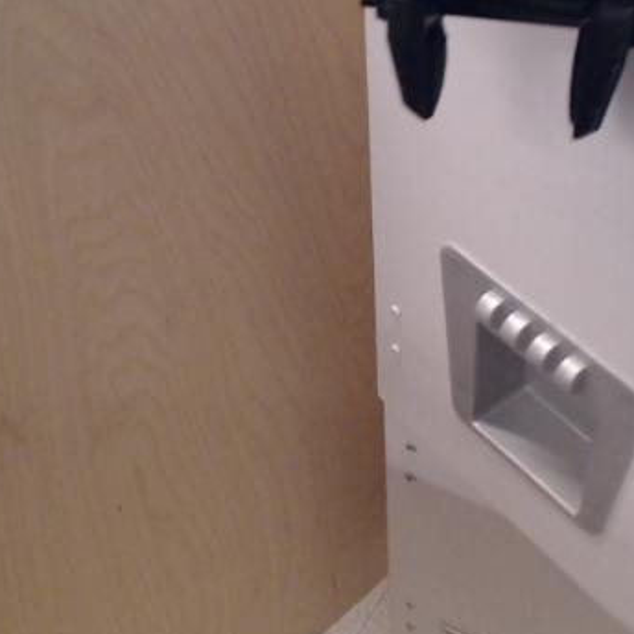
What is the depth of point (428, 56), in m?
0.38
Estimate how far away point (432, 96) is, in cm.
40.1
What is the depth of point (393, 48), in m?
0.38
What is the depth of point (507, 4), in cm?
36.6
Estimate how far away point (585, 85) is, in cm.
37.1
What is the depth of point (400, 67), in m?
0.38
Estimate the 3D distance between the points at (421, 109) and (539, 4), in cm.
5.6
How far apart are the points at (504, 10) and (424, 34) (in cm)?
2.7
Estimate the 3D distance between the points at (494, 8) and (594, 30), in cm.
3.5
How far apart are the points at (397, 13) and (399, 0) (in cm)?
0.5
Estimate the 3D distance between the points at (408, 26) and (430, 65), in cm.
2.1
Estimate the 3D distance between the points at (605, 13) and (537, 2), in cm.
2.4
